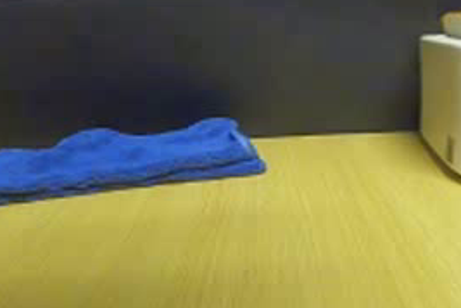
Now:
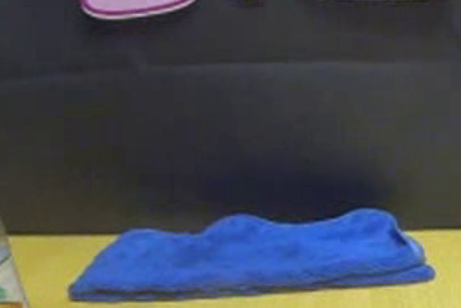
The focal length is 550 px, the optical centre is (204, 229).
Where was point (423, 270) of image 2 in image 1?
[254, 164]
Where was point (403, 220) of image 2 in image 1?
[246, 126]
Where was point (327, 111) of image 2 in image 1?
[160, 32]
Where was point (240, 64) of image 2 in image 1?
out of view
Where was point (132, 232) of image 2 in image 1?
out of view
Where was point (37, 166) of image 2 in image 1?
out of view
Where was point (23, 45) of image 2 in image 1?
out of view
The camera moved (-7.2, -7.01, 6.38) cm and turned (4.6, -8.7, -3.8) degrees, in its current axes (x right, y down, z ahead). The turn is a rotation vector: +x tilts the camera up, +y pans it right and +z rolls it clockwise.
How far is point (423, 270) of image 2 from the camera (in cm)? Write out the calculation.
In image 1: (254, 164)
Lens distortion: too large to triangulate
Estimated depth ≈ 51.0 cm
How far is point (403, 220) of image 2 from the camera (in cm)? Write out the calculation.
In image 1: (246, 126)
Lens distortion: too large to triangulate
Estimated depth ≈ 61.8 cm
